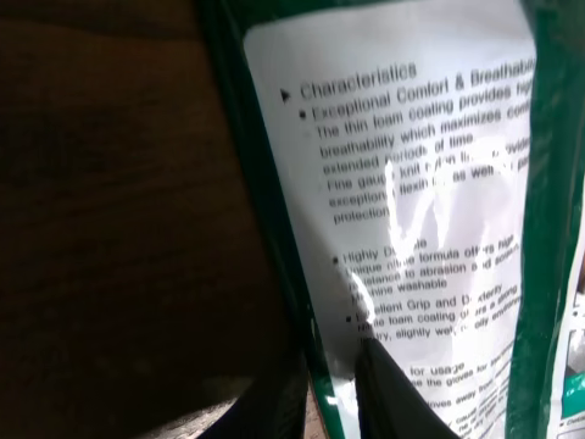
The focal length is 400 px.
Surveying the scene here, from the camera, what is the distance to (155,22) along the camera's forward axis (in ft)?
0.212

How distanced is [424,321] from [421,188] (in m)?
0.033

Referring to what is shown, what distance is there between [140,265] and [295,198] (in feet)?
0.103

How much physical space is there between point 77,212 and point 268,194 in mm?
33

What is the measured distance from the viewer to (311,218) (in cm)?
8.2

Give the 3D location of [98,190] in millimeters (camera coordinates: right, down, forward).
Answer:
(-32, -5, 68)

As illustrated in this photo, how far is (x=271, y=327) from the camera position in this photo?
0.091 meters

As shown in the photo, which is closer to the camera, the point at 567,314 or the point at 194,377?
the point at 194,377

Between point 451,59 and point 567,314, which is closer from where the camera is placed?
point 451,59

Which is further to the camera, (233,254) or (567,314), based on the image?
(567,314)

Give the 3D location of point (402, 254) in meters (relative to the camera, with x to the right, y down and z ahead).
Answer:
(0.025, 0.008, 0.086)

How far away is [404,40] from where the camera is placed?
0.239 ft

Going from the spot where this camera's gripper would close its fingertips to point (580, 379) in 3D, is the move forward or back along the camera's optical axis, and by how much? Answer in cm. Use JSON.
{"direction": "forward", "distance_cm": 2.5}

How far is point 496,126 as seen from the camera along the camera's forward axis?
0.082 meters

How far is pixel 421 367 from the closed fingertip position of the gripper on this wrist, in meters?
0.027

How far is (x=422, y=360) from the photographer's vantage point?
0.096 meters

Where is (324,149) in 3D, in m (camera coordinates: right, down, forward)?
(0.006, -0.014, 0.077)

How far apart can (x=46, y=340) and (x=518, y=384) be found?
123 mm

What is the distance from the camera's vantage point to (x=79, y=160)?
0.065 m

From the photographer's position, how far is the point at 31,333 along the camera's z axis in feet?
0.227

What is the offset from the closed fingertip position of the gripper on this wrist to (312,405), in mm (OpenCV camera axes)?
(-1, 12, 2)

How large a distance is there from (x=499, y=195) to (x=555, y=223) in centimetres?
2.3

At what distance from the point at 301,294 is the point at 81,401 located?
4.6 centimetres

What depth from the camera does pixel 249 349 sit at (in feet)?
0.296

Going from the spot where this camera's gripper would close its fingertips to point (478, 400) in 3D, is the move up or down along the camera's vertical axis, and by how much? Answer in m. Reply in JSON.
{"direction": "down", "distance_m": 0.017}
